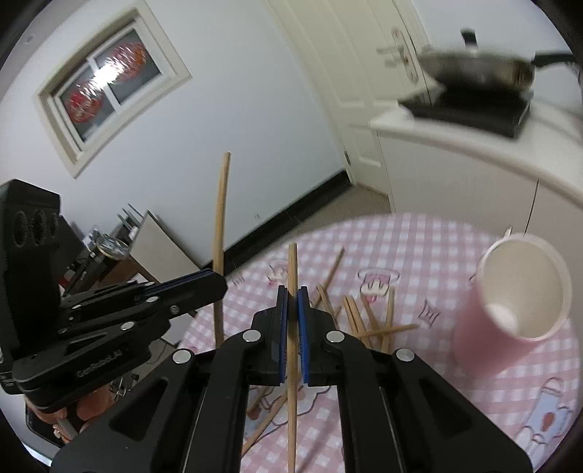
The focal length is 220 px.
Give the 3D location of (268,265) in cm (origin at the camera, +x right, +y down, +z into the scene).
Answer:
(-3.6, 4.6, 37.2)

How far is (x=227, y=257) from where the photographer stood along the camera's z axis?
1.68 metres

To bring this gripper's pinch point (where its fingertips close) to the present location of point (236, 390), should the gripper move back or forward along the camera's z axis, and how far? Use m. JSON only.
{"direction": "back", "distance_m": 0.075}

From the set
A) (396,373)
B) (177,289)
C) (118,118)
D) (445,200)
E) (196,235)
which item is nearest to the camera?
(396,373)

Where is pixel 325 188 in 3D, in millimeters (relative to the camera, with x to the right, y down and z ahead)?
(267, -379, 1710)

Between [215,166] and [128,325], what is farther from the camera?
[215,166]

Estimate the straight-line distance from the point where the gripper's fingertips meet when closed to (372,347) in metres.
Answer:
0.14

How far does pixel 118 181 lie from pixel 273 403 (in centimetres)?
154.1

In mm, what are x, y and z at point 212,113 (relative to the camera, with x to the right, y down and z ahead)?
(-482, -770, 1187)

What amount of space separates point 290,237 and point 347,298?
1.33 meters

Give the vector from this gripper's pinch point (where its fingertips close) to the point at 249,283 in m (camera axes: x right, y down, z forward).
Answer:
(-0.069, 0.038, 0.230)

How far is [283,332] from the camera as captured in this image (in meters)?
0.09

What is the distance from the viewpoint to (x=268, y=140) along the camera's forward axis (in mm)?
1403

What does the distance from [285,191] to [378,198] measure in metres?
0.67

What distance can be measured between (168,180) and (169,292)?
141.7cm

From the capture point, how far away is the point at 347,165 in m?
1.63

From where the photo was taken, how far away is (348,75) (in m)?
0.95

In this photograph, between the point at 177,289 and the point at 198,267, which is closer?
the point at 177,289

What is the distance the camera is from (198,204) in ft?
4.67

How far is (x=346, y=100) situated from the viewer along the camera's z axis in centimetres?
112.5

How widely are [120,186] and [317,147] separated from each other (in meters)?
1.41

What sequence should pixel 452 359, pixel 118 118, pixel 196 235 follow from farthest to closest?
pixel 196 235, pixel 118 118, pixel 452 359

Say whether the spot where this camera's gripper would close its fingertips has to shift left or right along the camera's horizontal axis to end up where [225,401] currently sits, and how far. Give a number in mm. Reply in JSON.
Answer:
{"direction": "left", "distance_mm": 20}

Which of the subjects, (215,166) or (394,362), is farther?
(215,166)

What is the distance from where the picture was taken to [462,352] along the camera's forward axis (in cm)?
13.0

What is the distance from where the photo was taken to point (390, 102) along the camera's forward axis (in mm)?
852

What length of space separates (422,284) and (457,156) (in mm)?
247
